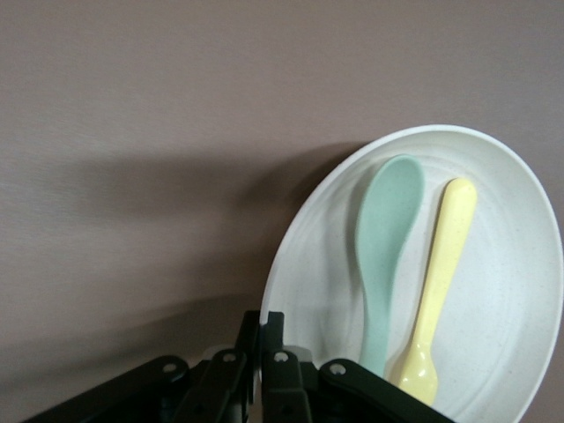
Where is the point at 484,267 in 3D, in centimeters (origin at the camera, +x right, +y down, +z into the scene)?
(12.4, 3.2, 21.0)

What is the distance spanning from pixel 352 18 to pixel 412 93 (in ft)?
0.18

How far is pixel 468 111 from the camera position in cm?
21.6

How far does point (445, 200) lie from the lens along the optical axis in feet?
0.63

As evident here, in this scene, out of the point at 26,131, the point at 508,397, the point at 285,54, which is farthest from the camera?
the point at 508,397

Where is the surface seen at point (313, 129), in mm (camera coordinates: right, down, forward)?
(15, -46, 185)

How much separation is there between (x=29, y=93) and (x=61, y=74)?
15 millimetres

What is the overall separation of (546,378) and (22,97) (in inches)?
14.48

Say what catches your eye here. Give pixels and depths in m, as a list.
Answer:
- plate [515, 326]: 0.212 m

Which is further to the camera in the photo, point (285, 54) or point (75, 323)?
point (285, 54)

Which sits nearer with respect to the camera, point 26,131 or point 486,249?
point 26,131

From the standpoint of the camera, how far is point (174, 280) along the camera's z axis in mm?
168

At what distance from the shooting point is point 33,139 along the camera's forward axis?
0.479 ft

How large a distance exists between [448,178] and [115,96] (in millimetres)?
177

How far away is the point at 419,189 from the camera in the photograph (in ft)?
0.62

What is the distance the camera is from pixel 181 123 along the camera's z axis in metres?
0.16

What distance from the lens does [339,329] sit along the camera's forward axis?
7.29 inches

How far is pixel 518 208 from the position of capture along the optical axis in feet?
0.66
